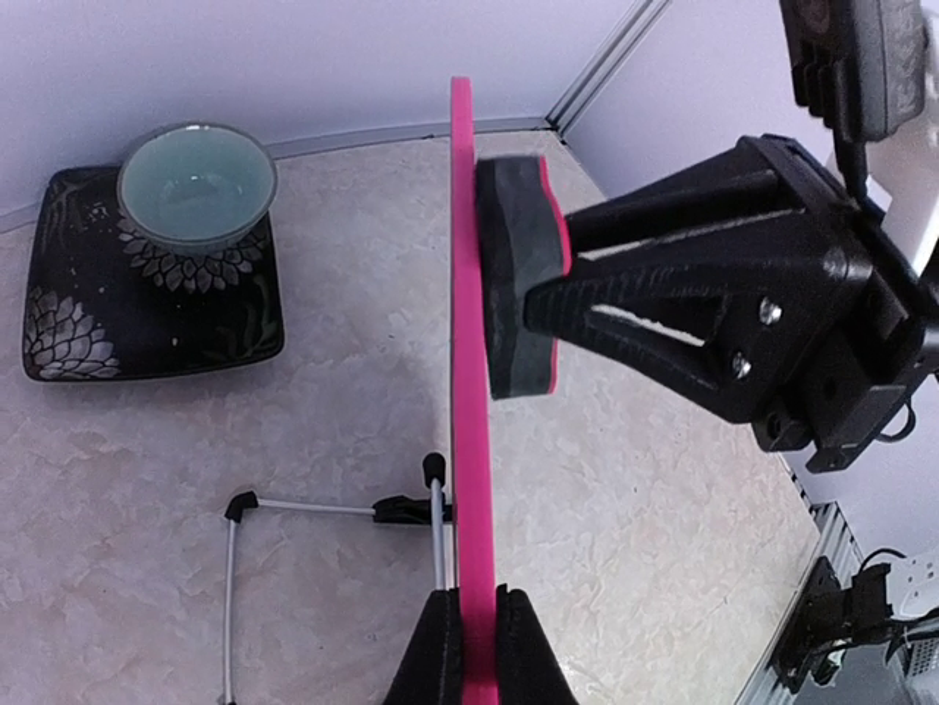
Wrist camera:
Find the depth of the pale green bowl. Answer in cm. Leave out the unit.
35.1

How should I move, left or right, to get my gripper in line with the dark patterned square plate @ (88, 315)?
left

